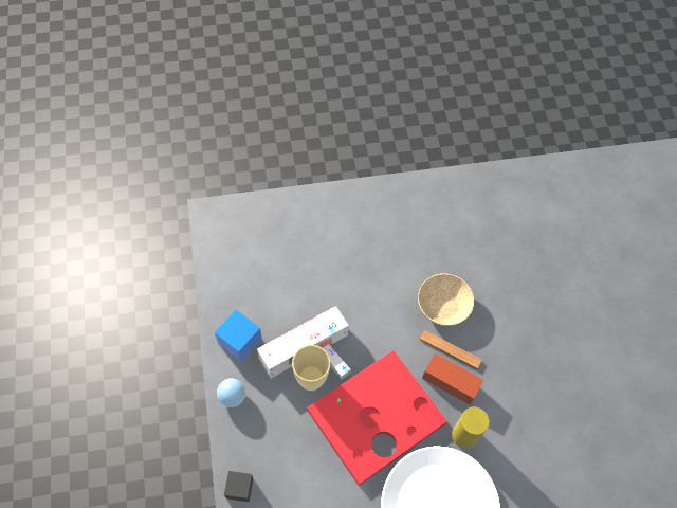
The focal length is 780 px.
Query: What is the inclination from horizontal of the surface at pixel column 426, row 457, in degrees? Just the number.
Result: 31
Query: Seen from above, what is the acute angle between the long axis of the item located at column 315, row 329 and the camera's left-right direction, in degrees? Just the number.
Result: 31
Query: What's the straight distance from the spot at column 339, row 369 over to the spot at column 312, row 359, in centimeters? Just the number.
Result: 4
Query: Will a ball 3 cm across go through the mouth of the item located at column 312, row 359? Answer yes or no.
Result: Yes.
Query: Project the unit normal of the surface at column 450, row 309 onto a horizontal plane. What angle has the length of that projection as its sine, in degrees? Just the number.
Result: 1
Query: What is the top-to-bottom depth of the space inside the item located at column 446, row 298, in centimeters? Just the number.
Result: 2
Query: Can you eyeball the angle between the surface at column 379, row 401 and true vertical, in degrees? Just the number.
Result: 89
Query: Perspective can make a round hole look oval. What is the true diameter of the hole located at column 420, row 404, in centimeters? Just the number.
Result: 2
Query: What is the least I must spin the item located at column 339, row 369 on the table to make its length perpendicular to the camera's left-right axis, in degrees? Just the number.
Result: 42
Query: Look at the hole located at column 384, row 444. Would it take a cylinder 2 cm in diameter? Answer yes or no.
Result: Yes.
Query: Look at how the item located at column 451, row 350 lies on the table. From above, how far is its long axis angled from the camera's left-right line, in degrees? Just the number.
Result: 29
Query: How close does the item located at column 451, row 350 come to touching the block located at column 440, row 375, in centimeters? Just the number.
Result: 2
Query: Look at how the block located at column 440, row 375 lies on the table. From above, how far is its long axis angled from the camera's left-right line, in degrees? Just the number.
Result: 30
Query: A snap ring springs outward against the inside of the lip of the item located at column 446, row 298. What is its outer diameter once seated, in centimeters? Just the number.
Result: 8
